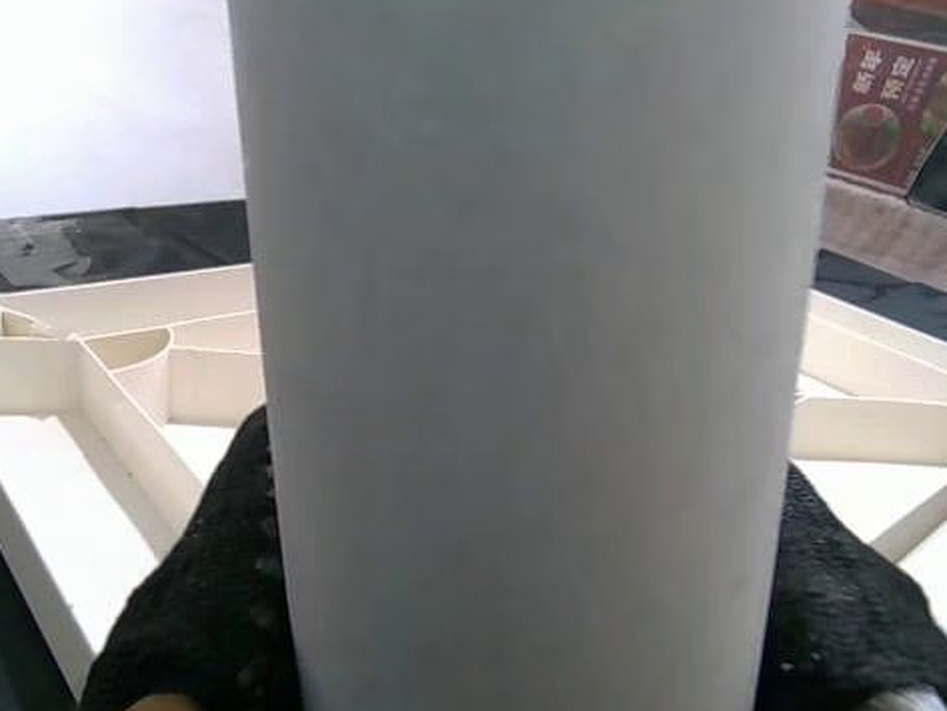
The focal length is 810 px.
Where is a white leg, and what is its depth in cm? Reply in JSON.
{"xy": [537, 147], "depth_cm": 4.5}
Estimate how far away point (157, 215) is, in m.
0.595
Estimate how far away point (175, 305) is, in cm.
35.6
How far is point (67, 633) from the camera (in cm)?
20.6
